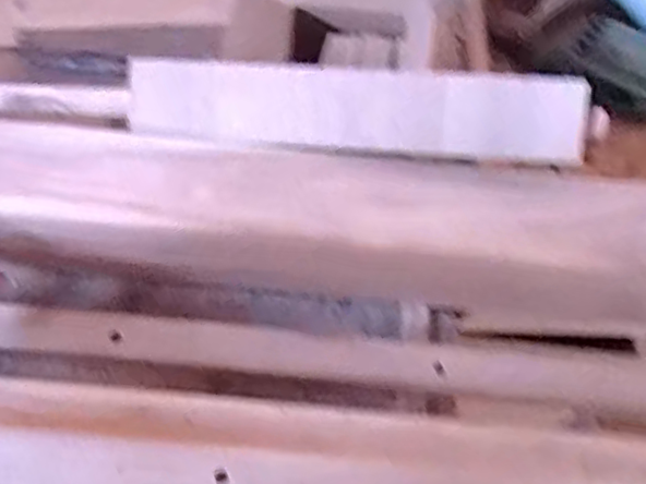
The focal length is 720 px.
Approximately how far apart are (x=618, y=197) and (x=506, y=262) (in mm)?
110

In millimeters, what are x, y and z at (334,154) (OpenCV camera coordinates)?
(9, -69, 567)

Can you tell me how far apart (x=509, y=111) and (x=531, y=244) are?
0.334ft

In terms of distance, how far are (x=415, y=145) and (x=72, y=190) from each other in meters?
0.27

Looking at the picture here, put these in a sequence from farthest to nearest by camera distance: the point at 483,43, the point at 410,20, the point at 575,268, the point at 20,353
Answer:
the point at 483,43 > the point at 410,20 > the point at 20,353 > the point at 575,268

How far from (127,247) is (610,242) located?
0.38 metres

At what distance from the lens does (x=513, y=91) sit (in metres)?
0.54

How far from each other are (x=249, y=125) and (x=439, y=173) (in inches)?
6.03

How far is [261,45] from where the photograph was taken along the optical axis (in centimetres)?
70.6

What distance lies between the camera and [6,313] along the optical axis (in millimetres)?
621

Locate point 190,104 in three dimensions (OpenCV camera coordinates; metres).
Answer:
(-0.105, -0.109, 0.569)

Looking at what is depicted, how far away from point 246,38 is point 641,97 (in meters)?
0.46

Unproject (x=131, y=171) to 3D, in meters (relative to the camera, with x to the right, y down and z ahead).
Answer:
(-0.148, -0.054, 0.554)

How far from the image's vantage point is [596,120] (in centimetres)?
55.1

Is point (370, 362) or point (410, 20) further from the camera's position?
point (410, 20)

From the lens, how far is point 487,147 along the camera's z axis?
0.56m

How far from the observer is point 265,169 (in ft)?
1.83

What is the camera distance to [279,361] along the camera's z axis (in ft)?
2.06

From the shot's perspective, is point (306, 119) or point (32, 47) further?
point (32, 47)

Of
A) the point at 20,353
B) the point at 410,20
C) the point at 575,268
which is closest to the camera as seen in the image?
the point at 575,268

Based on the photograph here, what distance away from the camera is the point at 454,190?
559 millimetres

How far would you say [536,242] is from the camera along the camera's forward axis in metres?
0.55

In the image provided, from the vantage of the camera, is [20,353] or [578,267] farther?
[20,353]
